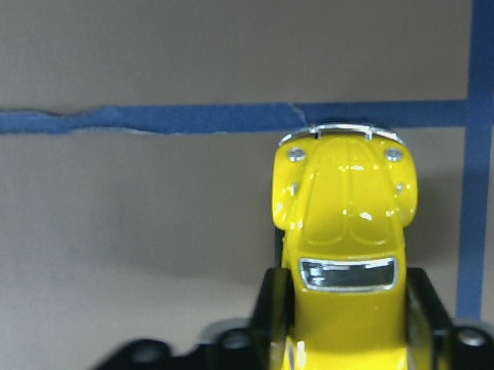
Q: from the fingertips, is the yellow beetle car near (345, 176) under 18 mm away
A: No.
